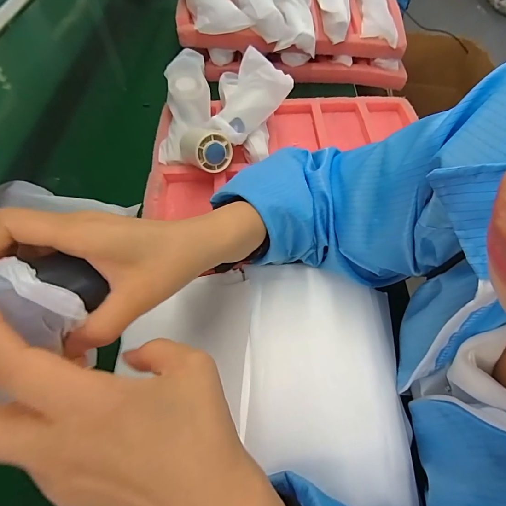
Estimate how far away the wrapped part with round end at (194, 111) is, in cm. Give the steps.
Edges: (200, 54), (191, 165)
Actual span ~ 16.4 cm
Span in pixels = sqrt((200 - 191)**2 + (165 - 54)**2) = 111 px
Focal length ~ 340 px
Depth = focal length * actual span / span in pixels = 340 * 16.4 / 111 = 50.2 cm
